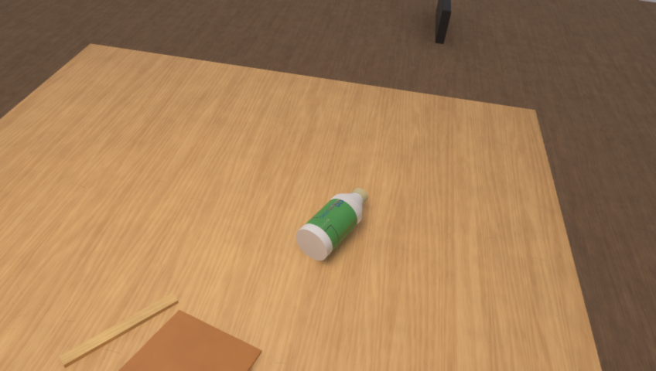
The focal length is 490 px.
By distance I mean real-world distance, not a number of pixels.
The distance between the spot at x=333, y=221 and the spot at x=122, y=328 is 34.1 centimeters.
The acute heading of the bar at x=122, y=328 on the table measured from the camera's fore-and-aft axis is 46°.
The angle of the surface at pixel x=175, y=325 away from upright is 80°.
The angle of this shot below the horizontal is 42°.
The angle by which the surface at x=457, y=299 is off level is 0°.
